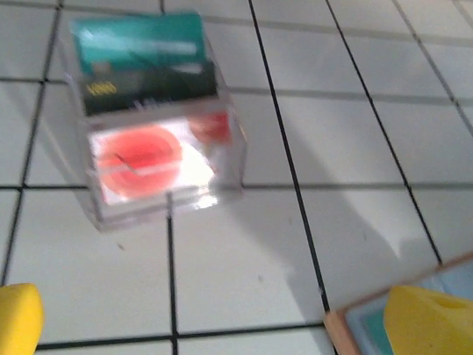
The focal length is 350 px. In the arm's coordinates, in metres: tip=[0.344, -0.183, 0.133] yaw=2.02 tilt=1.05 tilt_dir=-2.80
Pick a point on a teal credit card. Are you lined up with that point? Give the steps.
Teal credit card: pixel (134, 42)
Spot straight below the gripper: (170, 353)
Error right in the image ≈ -0.042 m
Error up in the image ≈ 0.176 m
Image right, in the arm's axes = (cos(yaw), sin(yaw)) = (cos(2.02), sin(2.02)) = (-0.434, 0.901)
Image up, in the arm's axes = (-sin(yaw), cos(yaw)) = (-0.901, -0.434)
Move = error right × image right + error up × image up = -0.042 × (-0.434, 0.901) + 0.176 × (-0.901, -0.434) = (-0.140, -0.114) m
New position = tip + move = (0.344, -0.183) + (-0.140, -0.114) = (0.204, -0.297) m
Length of the move = √((-0.140)² + (-0.114)²) = 0.181 m
Lined up (within 0.02 m)? 0.181 ≥ 0.02, so no
